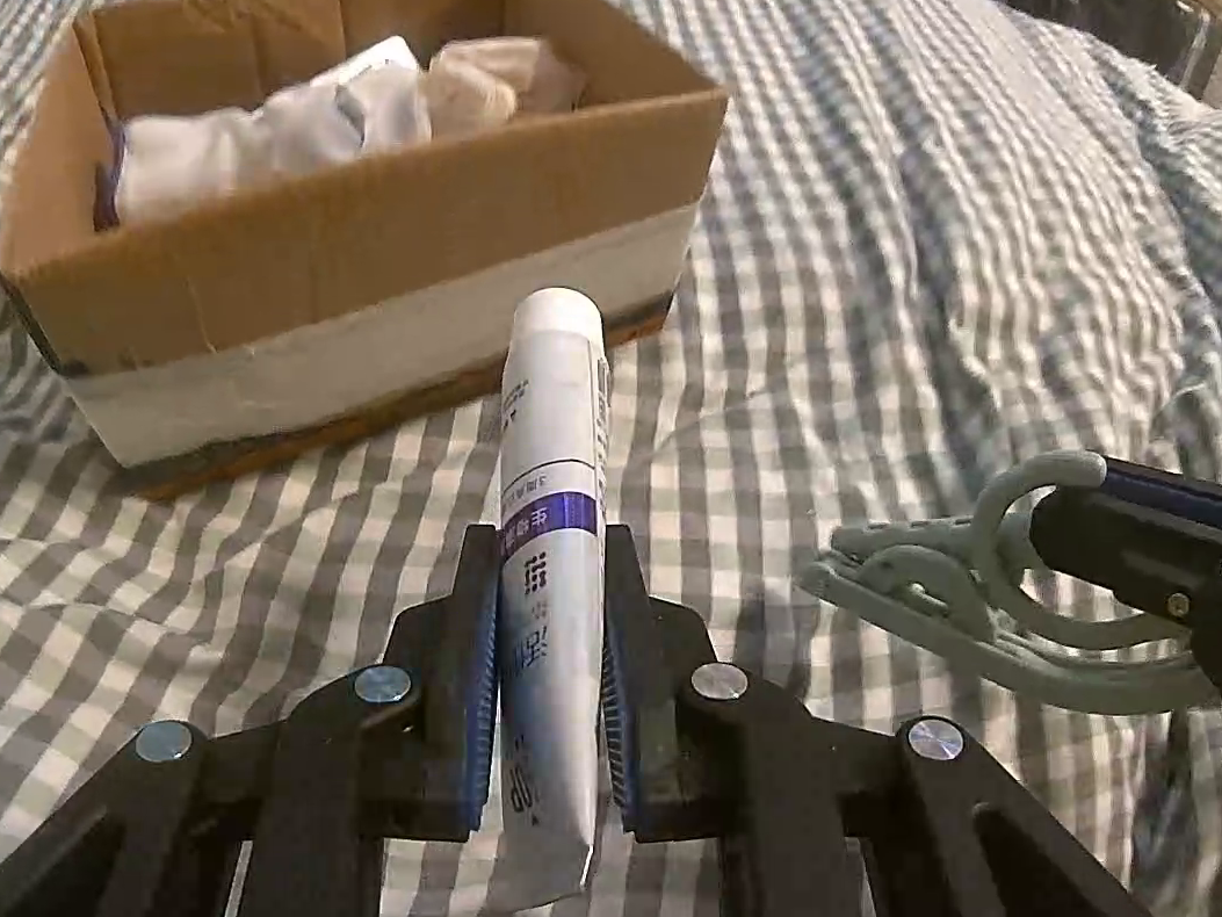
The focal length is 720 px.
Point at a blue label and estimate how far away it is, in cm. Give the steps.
Pixel: (559, 512)
Opposite edges: (501, 537), (596, 506)
Size in pixels = √((596 - 501)² + (537 - 506)²) = 100 px
Real size ≈ 1.6 cm
Distance = focal length × real size / size in pixels = 720 × 1.6 / 100 = 11.5 cm
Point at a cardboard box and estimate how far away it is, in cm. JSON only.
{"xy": [340, 302], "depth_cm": 18.9}
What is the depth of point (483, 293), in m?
0.213
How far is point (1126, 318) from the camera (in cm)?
26.7
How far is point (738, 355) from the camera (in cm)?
27.5
